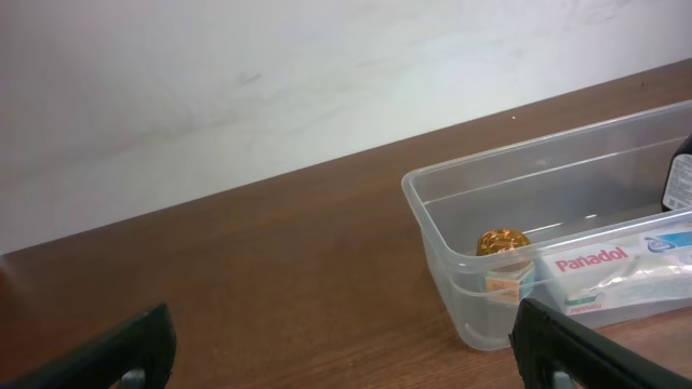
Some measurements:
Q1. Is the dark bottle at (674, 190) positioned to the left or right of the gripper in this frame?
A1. right

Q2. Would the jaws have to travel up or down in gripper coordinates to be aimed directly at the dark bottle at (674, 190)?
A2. Move down.

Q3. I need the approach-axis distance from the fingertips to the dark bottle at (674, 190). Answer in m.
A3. Looks like 0.210 m.

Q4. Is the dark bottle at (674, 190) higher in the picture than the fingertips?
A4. Yes.

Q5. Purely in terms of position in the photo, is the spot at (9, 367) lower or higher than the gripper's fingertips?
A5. The spot at (9, 367) is lower in the photo.

